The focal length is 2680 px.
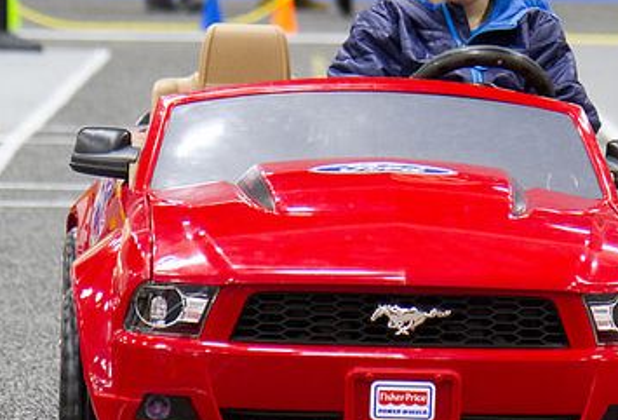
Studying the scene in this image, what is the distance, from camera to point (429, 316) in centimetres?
532

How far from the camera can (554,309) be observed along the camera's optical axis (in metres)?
5.36

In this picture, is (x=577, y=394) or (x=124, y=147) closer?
(x=577, y=394)

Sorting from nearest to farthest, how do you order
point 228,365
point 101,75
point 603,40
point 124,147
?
point 228,365
point 124,147
point 101,75
point 603,40

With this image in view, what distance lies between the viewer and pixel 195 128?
20.4 feet

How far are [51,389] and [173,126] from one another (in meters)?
1.52

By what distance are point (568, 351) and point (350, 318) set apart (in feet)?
1.44

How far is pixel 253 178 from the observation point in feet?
19.2

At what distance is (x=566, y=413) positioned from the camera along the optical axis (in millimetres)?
5333

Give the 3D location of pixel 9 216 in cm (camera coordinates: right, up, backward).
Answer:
(-126, -3, -1135)

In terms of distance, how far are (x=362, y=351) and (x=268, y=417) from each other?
9.7 inches

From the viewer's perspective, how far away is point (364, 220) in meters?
5.52

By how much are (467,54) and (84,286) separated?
49.9 inches

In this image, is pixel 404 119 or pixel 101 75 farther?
pixel 101 75

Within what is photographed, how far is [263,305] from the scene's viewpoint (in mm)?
5333

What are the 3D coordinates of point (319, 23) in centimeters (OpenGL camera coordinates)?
(9, 167, -2398)

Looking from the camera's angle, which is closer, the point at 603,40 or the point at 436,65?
the point at 436,65

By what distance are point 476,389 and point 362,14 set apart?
1892 millimetres

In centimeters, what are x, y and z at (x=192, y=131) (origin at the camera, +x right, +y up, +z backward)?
(-27, 18, -621)

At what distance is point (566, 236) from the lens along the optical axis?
5.56 m

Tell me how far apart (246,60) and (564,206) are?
1460mm

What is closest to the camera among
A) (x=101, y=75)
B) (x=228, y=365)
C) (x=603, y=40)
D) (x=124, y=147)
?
(x=228, y=365)

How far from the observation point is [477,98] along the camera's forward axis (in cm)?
629
